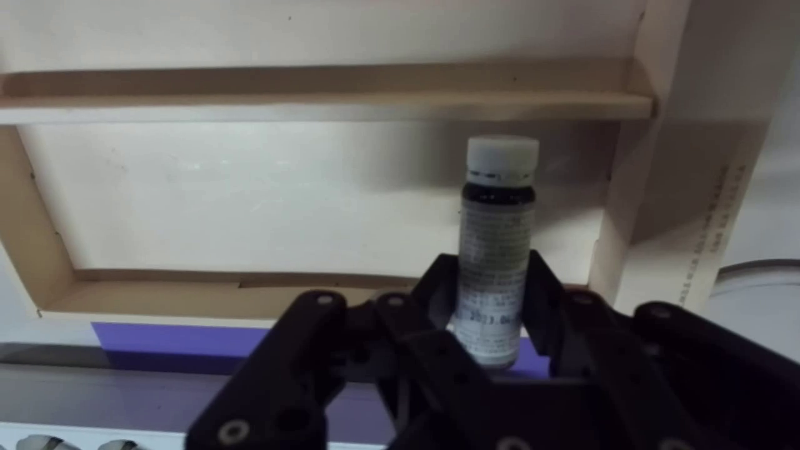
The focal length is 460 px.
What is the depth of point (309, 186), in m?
0.194
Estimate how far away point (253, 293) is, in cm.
21.1
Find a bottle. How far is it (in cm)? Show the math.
Location: (497, 232)
Endpoints: (458, 249), (529, 255)
Size in pixels = sqrt((529 - 458)**2 + (255 - 249)**2) = 71 px
True size ~ 2.3 cm
Depth = focal length * true size / size in pixels = 460 * 2.3 / 71 = 14.9 cm
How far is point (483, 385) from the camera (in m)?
0.085
